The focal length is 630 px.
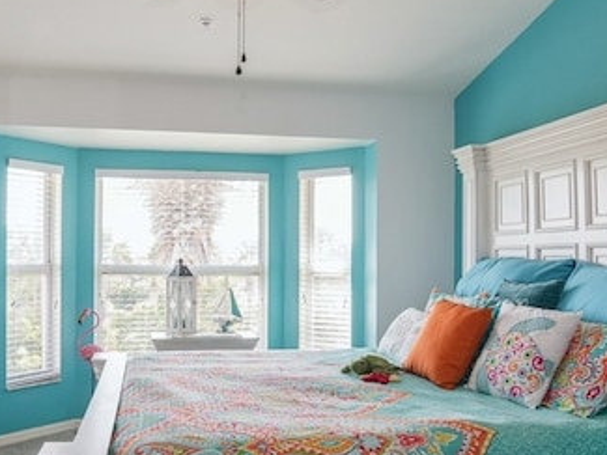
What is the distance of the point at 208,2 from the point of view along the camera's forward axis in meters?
3.43

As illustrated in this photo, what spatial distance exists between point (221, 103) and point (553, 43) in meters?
2.07

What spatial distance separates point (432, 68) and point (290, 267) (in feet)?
6.16

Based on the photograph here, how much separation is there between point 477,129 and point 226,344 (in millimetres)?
2293

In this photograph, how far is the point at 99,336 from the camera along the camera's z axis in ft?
15.7

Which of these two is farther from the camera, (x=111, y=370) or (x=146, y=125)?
(x=146, y=125)

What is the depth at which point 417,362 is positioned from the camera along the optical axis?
9.39ft

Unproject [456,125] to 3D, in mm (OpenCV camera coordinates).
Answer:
(1106, -733, 4691)

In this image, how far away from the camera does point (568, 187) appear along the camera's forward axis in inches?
129

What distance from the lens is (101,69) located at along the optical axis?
4011 mm

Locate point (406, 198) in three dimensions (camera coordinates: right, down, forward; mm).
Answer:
(730, -202, 4584)

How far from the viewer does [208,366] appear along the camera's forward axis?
9.74 feet

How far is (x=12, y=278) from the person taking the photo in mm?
4322

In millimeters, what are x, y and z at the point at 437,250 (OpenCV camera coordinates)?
(964, 173, 4607)

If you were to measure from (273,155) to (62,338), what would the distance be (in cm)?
217

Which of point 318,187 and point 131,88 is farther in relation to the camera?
point 318,187

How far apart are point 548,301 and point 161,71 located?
269cm

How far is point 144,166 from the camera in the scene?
491cm

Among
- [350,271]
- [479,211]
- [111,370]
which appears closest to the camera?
[111,370]

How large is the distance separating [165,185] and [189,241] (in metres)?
0.48

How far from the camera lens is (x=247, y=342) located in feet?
15.0

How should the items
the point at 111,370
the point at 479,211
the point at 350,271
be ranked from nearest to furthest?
the point at 111,370 < the point at 479,211 < the point at 350,271
